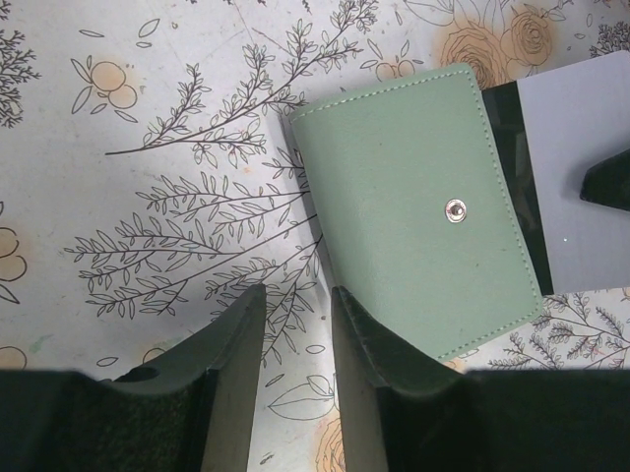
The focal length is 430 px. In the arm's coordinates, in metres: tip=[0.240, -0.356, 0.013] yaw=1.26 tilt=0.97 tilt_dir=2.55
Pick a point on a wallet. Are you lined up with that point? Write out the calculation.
Wallet: at (429, 256)
Going straight down, the gripper lands at: (291, 292)
Error right in the image ≈ 0.046 m
Error up in the image ≈ 0.014 m
Image right, in the arm's axes = (cos(yaw), sin(yaw)) = (cos(1.26), sin(1.26)) = (0.306, 0.952)
Image up, in the arm's axes = (-sin(yaw), cos(yaw)) = (-0.952, 0.306)
Move = error right × image right + error up × image up = 0.046 × (0.306, 0.952) + 0.014 × (-0.952, 0.306) = (0.001, 0.048) m
Target = tip + move = (0.240, -0.356) + (0.001, 0.048) = (0.241, -0.308) m
Distance to move = √(0.001² + 0.048²) = 0.048 m
Lined up (within 0.02 m)? 0.048 ≥ 0.02, so no
